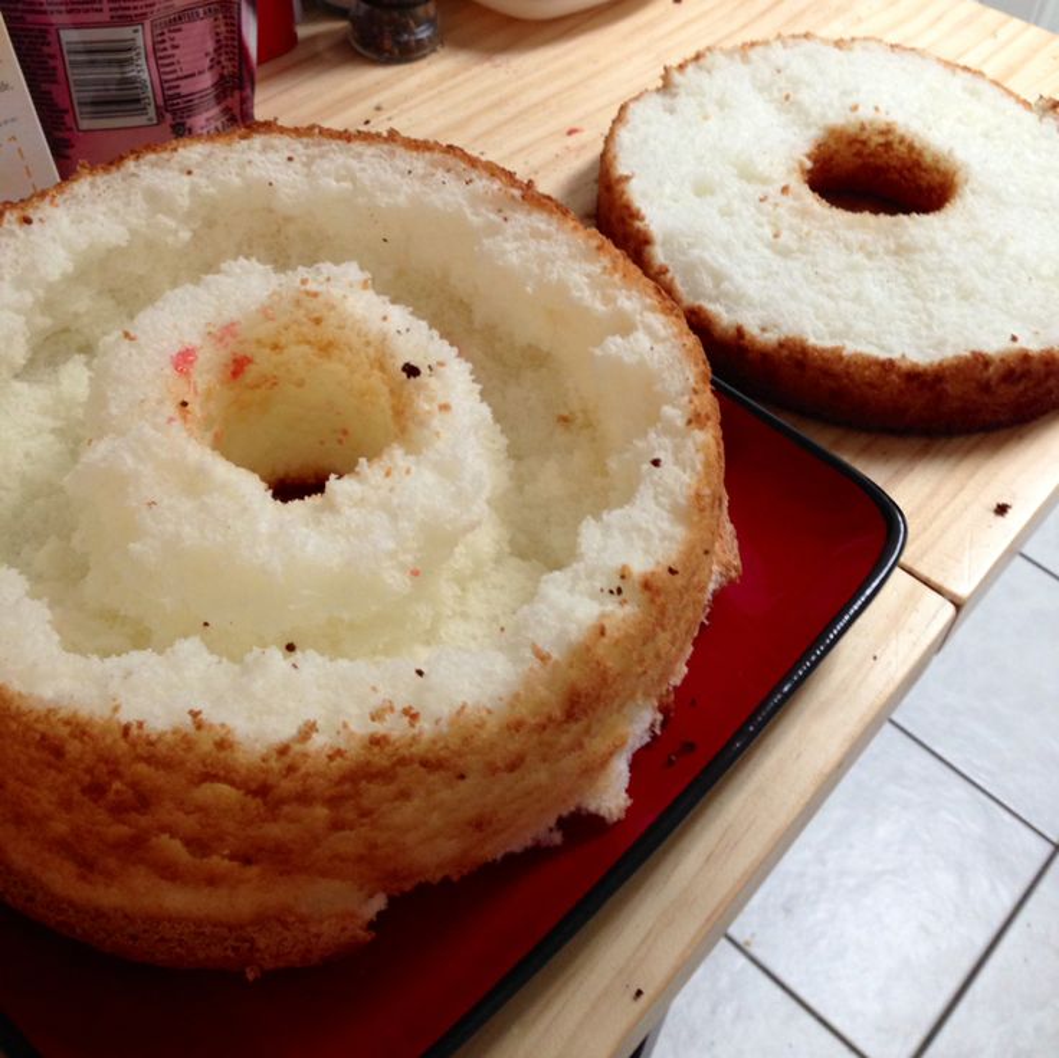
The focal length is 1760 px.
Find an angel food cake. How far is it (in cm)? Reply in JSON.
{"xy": [849, 228], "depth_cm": 73.9}
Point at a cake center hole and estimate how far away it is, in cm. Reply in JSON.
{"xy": [304, 393], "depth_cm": 59.2}
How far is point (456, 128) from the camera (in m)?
0.83
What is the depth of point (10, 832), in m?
0.52
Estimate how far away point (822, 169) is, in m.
0.80
